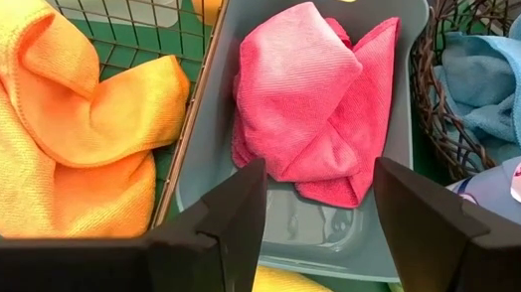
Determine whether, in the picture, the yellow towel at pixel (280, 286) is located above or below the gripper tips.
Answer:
The yellow towel at pixel (280, 286) appears below the gripper tips in the picture.
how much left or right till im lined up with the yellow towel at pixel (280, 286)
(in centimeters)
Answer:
From here, 1.7 cm to the left.
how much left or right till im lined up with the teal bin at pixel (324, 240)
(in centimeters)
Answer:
From here, 2.4 cm to the right.
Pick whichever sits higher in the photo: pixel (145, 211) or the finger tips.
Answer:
The finger tips are higher in the photo.
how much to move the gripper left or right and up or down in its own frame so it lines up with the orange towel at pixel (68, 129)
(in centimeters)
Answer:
Go 20.0 cm to the left and 4.5 cm down.
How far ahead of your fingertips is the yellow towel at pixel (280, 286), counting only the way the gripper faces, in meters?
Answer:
Roughly 0.102 m.
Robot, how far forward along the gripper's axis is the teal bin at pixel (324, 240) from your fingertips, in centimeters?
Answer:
The teal bin at pixel (324, 240): 15.8 cm.
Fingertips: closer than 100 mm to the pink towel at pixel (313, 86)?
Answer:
nope
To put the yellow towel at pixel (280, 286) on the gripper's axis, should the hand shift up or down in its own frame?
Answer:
To aim directly at the yellow towel at pixel (280, 286), the end effector must shift, in its own frame, down.
